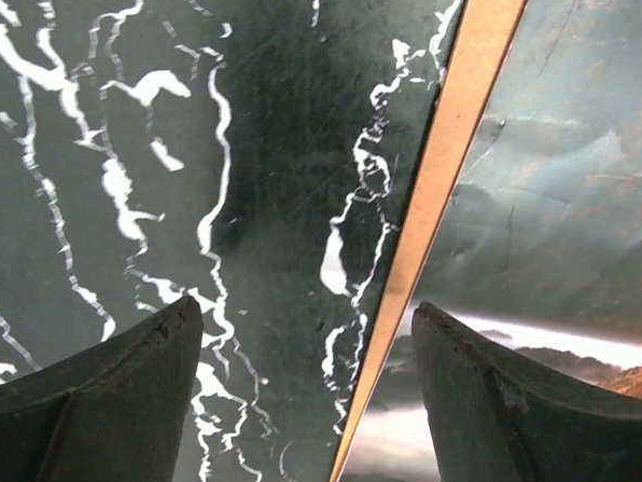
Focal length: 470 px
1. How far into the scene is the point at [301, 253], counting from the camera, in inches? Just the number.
6.2
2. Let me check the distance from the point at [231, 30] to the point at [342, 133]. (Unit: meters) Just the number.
0.040
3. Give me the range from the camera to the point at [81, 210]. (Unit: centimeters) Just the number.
15.1
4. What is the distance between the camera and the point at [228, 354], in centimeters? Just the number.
18.4
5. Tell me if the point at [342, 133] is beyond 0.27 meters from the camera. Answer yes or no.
no
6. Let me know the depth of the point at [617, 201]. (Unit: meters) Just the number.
0.140
